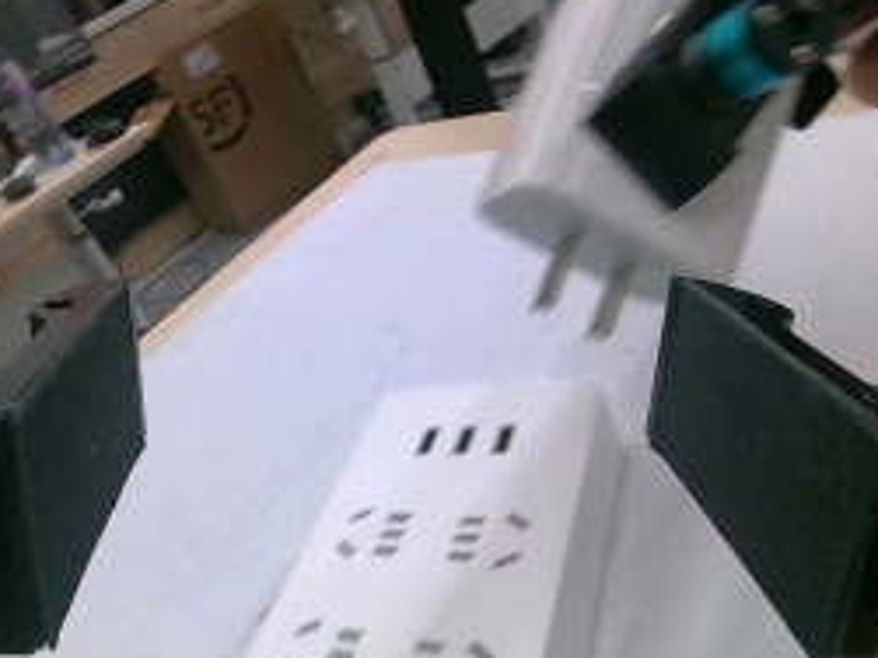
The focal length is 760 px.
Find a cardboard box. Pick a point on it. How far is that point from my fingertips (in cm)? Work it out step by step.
Where the fingertips would meet: at (394, 368), depth ≈ 11.4 cm
Cardboard box: at (250, 134), depth ≈ 270.3 cm
Forward = object depth − fingertip depth = 270.3 − 11.4 = 258.9 cm
Right of the fingertips ≈ -29.2 cm
Down from the fingertips ≈ -66.1 cm
Total distance = √(forward² + right² + down²) = √(258.9² + (-29.2)² + (-66.1)²) = 268.8 cm
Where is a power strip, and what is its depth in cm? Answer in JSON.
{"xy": [425, 642], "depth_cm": 20.1}
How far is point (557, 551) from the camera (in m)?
0.206
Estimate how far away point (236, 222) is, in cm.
274.4
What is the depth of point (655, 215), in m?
0.138
